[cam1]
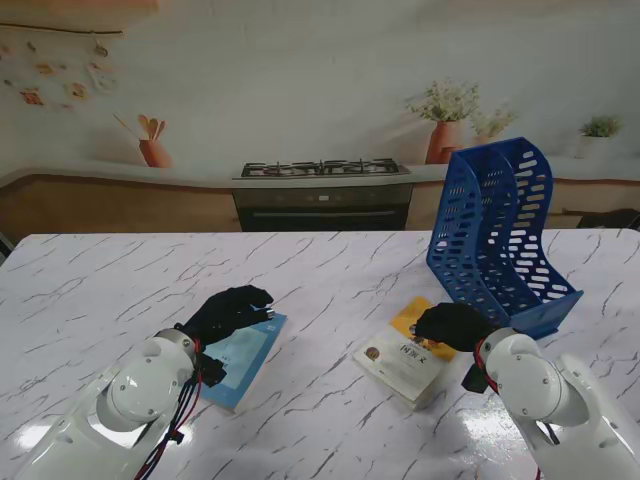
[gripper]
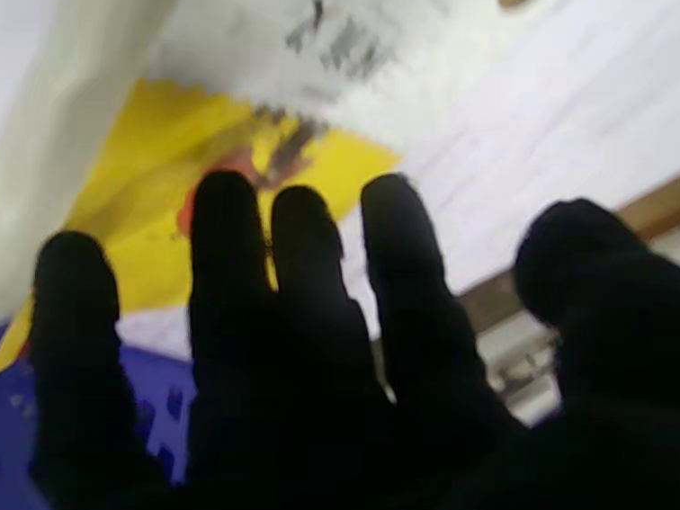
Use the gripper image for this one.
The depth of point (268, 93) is 16.5 centimeters.
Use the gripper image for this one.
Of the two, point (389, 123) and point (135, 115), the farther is point (389, 123).
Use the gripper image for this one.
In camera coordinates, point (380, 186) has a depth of 11.9 centimeters.
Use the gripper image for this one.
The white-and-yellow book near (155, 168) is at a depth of 16.3 centimeters.
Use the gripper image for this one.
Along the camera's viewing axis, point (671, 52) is 33.3 centimeters out.
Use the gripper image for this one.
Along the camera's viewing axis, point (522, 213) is 41.9 centimeters out.
